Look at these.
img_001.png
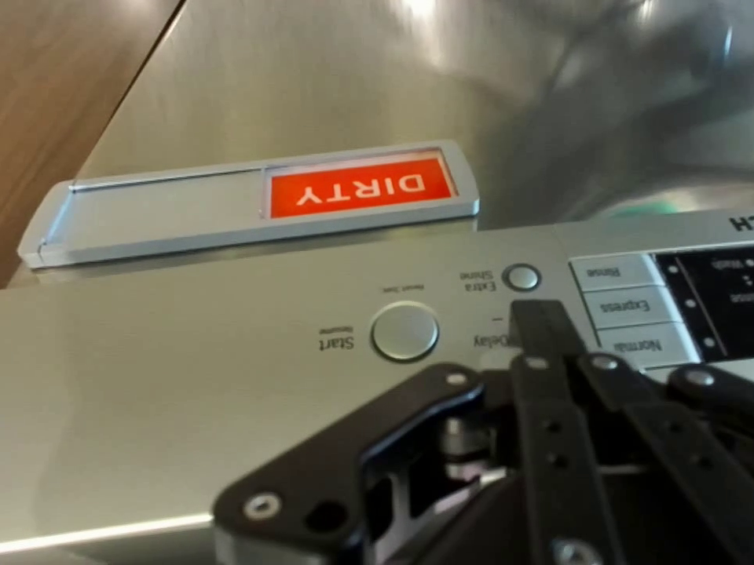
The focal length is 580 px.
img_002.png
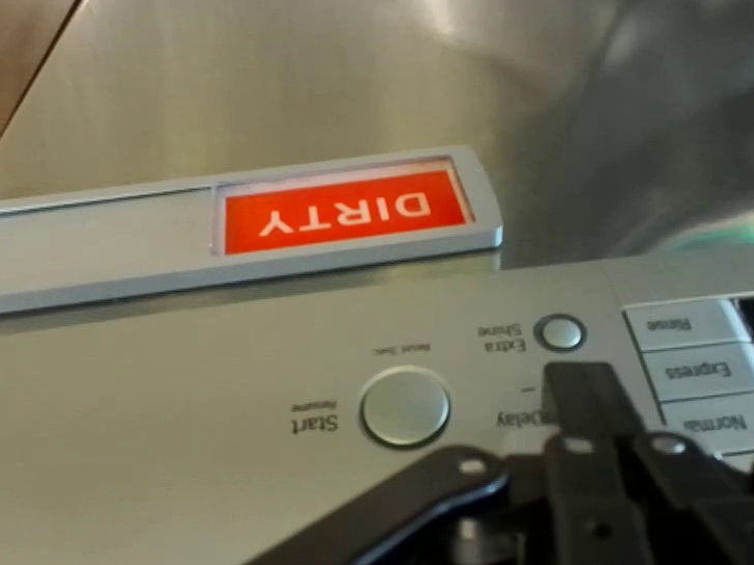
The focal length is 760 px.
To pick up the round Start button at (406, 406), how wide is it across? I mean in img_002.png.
2.1 cm wide.

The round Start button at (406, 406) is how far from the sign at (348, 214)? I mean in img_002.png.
Approximately 8.6 cm.

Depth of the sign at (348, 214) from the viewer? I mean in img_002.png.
The sign at (348, 214) sits about 24.3 cm away.

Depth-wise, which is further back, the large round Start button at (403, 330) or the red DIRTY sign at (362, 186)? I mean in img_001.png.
The red DIRTY sign is farther.

